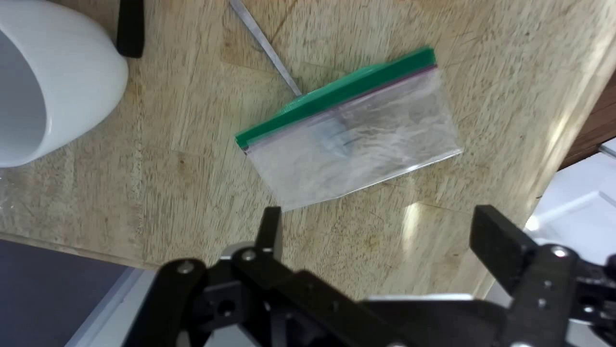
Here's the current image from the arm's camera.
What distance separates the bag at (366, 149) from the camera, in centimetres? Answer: It's about 29.8 cm away.
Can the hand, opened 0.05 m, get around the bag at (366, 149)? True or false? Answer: false
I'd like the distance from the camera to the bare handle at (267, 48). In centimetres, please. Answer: 27.2 cm.
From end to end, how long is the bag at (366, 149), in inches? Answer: Approximately 6.5 in.
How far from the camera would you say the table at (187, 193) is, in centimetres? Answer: I'd say 33.9 cm.
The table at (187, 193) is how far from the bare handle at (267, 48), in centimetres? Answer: My estimate is 15.7 cm.
